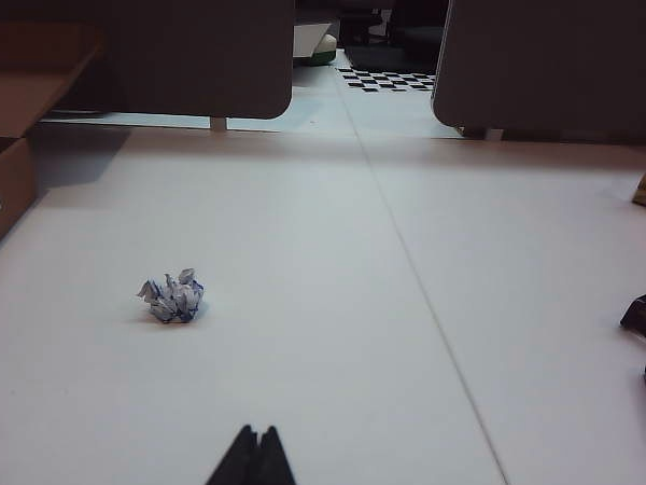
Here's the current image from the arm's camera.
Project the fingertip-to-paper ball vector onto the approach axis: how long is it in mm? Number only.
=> 208
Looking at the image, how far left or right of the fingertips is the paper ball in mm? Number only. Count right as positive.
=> -89
